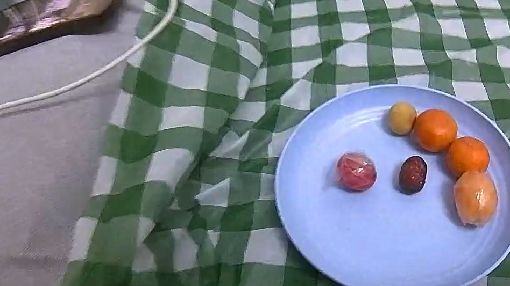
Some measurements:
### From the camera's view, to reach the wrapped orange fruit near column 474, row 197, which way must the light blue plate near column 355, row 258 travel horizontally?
right

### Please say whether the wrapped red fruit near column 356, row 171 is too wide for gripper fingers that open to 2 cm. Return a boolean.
True

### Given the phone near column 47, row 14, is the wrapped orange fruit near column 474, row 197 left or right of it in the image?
right

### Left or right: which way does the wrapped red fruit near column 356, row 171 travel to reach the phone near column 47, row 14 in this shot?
left

